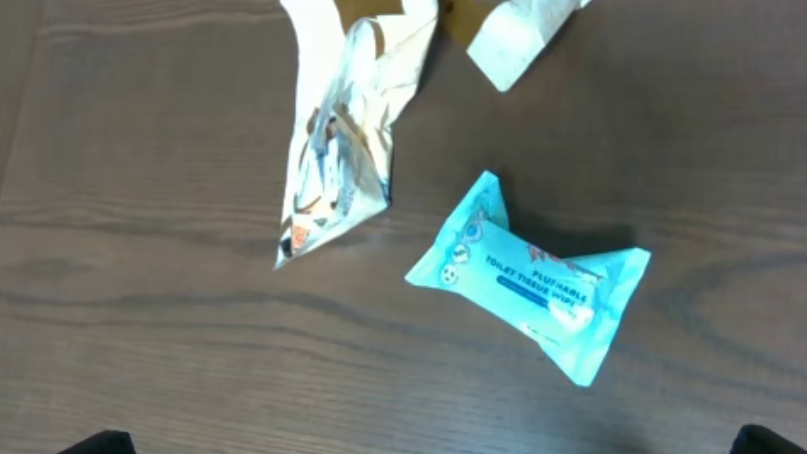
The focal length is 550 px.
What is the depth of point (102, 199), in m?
0.48
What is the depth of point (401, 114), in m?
0.41
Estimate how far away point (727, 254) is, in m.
0.33
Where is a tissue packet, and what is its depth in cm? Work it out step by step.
Pixel: (558, 296)
Edge pixels: (449, 219), (620, 322)
Apparent size = √((620 − 449)² + (322 − 219)²) = 200 px
Real size ≈ 11.7 cm
Distance = focal length × real size / apparent size = 550 × 11.7 / 200 = 32.2 cm
